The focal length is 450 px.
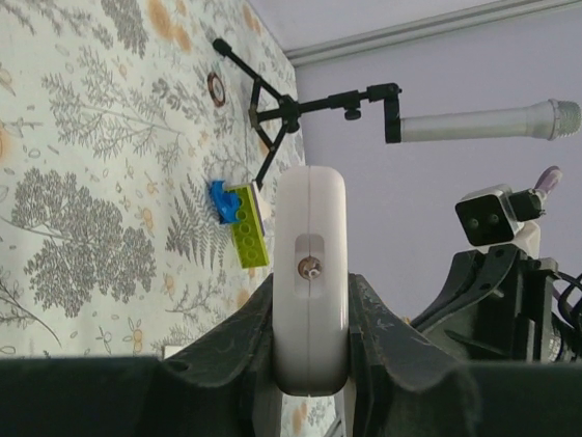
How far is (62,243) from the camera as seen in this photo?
282 millimetres

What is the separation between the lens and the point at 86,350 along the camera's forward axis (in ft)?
0.935

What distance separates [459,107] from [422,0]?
0.209m

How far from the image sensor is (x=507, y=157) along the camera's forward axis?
0.818m

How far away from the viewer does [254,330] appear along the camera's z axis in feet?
0.316

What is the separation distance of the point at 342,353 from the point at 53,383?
72 mm

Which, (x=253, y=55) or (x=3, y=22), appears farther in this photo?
(x=253, y=55)

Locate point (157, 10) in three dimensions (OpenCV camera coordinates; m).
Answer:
(-0.126, -0.197, 0.436)

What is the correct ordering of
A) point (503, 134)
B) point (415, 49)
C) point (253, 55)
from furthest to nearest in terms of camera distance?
point (415, 49) → point (253, 55) → point (503, 134)

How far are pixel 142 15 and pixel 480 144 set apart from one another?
657 millimetres

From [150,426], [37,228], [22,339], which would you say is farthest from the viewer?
[37,228]

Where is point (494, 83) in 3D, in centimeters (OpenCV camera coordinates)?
(39.5, -26.2, 83.9)

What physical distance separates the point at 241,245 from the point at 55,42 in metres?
0.281

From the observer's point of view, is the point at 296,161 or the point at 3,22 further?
the point at 296,161

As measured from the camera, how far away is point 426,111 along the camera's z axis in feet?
2.871

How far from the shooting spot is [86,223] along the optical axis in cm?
30.4

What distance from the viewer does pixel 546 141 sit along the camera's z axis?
0.798 m

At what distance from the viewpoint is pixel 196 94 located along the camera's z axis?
1.597ft

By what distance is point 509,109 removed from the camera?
52.5cm

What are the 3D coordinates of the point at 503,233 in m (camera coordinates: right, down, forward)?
(0.165, 0.011, 0.332)

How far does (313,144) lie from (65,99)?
67.3cm

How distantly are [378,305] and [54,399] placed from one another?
0.294 ft

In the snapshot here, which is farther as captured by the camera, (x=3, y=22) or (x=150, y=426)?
(x=3, y=22)
